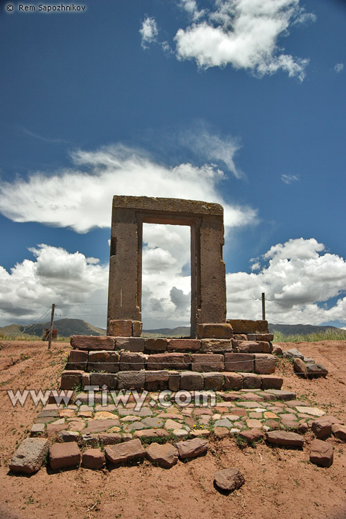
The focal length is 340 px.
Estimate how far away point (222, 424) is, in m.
4.84
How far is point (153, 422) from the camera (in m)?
4.82
